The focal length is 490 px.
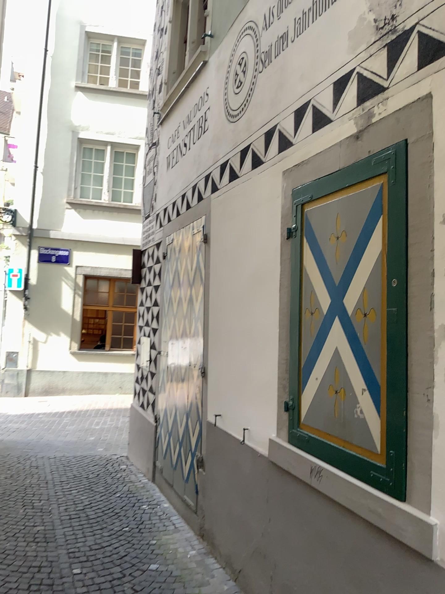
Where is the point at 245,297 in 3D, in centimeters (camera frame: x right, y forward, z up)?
(18, 364, -5)

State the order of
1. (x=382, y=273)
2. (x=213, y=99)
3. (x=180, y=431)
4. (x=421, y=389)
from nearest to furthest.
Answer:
(x=421, y=389)
(x=382, y=273)
(x=213, y=99)
(x=180, y=431)

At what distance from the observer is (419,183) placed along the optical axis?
203cm

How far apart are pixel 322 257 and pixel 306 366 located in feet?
2.06

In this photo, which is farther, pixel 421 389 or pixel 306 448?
pixel 306 448

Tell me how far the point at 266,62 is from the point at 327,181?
1.27 metres

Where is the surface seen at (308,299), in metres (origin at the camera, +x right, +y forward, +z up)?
(0.50, 2.83, -0.05)

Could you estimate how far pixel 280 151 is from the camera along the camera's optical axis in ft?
10.5

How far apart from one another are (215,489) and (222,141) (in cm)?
288

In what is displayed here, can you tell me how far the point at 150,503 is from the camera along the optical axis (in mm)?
4773

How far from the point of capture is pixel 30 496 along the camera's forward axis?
482 cm

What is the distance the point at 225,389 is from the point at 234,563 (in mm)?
1241

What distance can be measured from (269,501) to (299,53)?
276 centimetres

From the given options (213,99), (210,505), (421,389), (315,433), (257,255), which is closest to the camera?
(421,389)

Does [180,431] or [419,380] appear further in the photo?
[180,431]

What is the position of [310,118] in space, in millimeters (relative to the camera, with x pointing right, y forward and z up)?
(511, 2836, 989)

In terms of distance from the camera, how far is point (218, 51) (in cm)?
452

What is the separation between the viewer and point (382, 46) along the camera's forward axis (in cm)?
226

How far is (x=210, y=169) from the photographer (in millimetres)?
4410

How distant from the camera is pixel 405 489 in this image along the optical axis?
204 cm

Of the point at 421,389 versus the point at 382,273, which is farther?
the point at 382,273

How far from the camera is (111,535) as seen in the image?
404 cm

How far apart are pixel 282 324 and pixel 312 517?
1097mm
